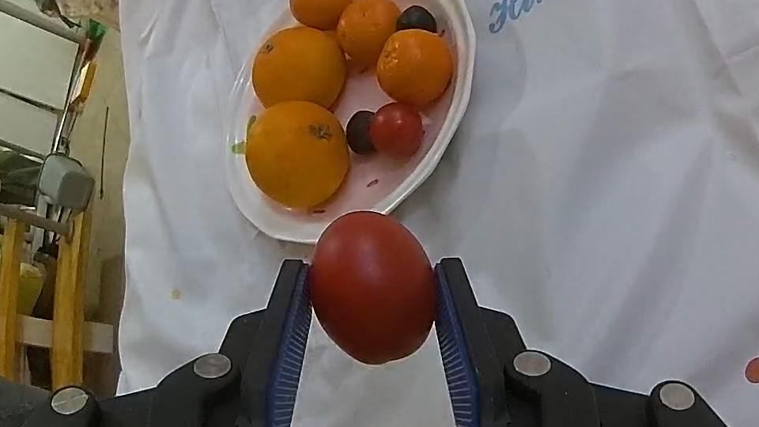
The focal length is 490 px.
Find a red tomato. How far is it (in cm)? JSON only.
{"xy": [371, 279], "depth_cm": 11.0}
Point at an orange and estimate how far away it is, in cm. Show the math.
Pixel: (296, 143)
Edge pixels: (296, 100), (296, 208)
Size in pixels = 208 - 100 = 108 px
Actual size: about 6.2 cm
Depth = focal length * actual size / size in pixels = 490 * 6.2 / 108 = 28.1 cm
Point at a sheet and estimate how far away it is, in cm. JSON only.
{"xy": [736, 157], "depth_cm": 16.7}
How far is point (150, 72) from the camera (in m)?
0.436
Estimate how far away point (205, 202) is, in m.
0.358
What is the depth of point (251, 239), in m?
0.322
